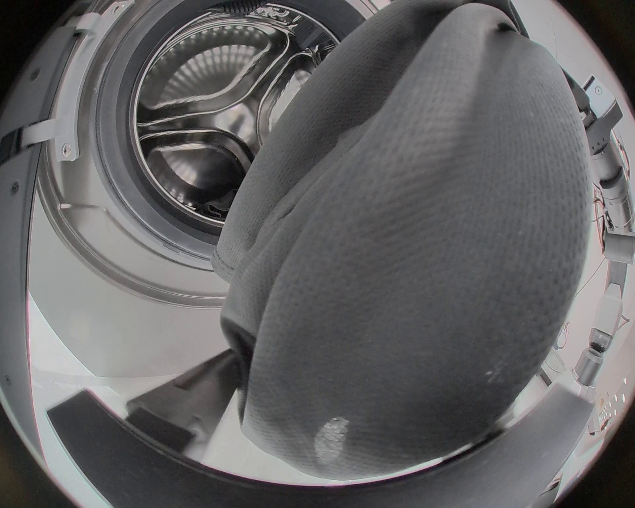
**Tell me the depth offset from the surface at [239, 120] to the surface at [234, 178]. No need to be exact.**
4 in.

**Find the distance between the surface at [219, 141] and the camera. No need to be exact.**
12 in.

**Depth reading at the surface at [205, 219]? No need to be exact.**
8 in.

